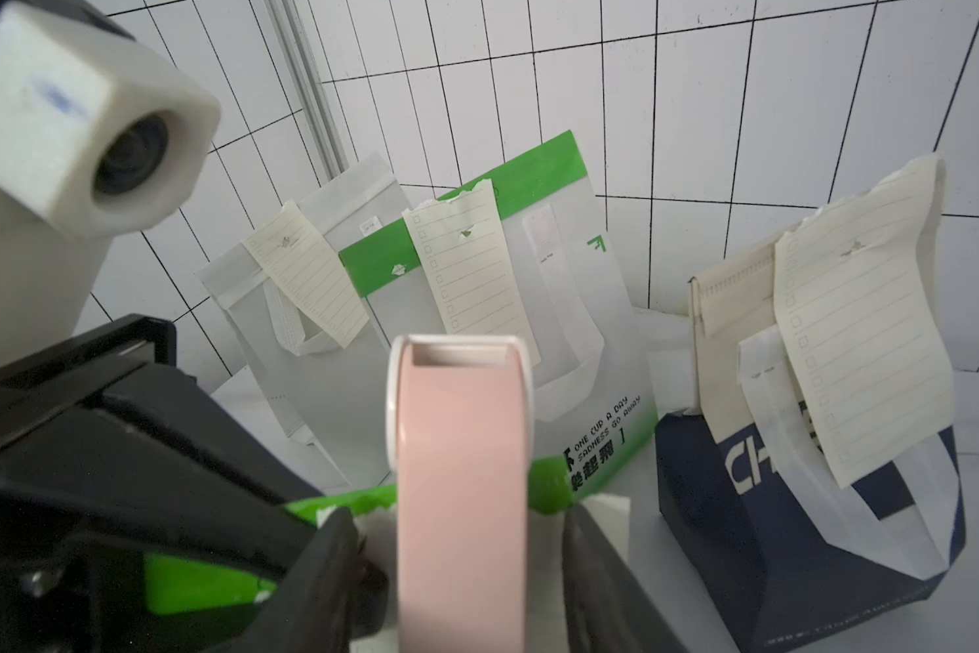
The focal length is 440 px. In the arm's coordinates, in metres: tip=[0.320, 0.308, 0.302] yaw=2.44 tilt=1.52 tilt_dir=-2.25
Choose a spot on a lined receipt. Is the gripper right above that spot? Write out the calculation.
Lined receipt: at (863, 344)
Where the gripper would land: (457, 532)
Gap right in the picture ≈ 0.177 m
Gap up in the picture ≈ 0.110 m
Picture right, in the arm's axes = (cos(yaw), sin(yaw)) = (cos(2.44), sin(2.44)) = (-0.764, 0.645)
Picture up, in the arm's axes = (-sin(yaw), cos(yaw)) = (-0.645, -0.764)
Move = gap right × picture right + gap up × picture up = 0.177 × (-0.764, 0.645) + 0.110 × (-0.645, -0.764) = (-0.206, 0.030) m
Target = tip + move = (0.320, 0.308) + (-0.206, 0.030) = (0.114, 0.338) m
Length of the move = √((-0.206)² + 0.030²) = 0.208 m
Lined up (within 0.02 m)? 0.208 ≥ 0.02, so no
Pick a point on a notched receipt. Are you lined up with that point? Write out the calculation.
Notched receipt: at (457, 227)
Where the gripper would land: (457, 532)
Gap right in the picture ≈ -0.009 m
Gap up in the picture ≈ 0.224 m
Picture right, in the arm's axes = (cos(yaw), sin(yaw)) = (cos(2.44), sin(2.44)) = (-0.764, 0.645)
Picture up, in the arm's axes = (-sin(yaw), cos(yaw)) = (-0.645, -0.764)
Move = gap right × picture right + gap up × picture up = -0.009 × (-0.764, 0.645) + 0.224 × (-0.645, -0.764) = (-0.138, -0.177) m
Target = tip + move = (0.320, 0.308) + (-0.138, -0.177) = (0.182, 0.131) m
Length of the move = √((-0.138)² + (-0.177)²) = 0.224 m
Lined up (within 0.02 m)? 0.224 ≥ 0.02, so no
